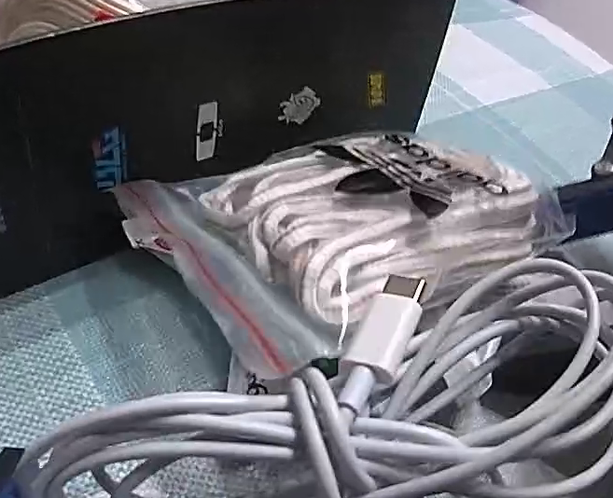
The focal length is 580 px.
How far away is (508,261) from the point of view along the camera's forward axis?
15.6cm

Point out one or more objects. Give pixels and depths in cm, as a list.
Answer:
- open black box (167, 79): 13.4 cm

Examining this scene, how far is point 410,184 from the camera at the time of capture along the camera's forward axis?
0.521 ft

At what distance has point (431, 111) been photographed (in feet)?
0.845

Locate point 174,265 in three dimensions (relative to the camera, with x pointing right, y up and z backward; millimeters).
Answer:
(-37, -4, -159)

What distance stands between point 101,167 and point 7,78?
38 millimetres

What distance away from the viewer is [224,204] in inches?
5.90

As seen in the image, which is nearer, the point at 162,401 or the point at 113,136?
the point at 162,401

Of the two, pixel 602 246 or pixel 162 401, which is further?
pixel 602 246

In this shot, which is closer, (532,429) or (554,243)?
(532,429)

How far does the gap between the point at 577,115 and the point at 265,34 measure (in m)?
0.227

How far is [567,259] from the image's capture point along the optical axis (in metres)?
0.203

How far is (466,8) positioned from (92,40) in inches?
13.28

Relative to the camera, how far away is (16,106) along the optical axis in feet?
0.365

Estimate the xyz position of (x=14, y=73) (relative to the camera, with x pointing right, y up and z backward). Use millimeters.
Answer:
(-60, 39, -106)

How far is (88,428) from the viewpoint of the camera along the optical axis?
8.8 centimetres

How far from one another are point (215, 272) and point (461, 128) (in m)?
0.160

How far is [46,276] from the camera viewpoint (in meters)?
0.150
